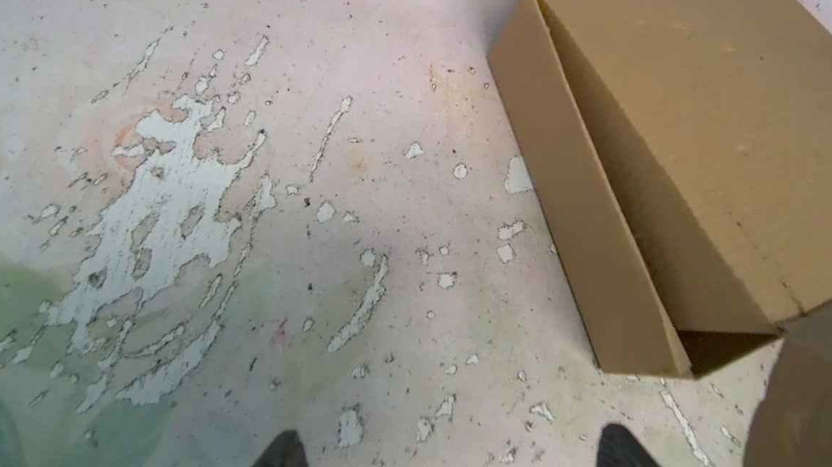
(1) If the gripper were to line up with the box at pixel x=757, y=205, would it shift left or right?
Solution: Right.
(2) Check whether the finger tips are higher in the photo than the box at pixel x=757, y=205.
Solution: No.
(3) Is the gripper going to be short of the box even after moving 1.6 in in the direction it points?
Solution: Yes.
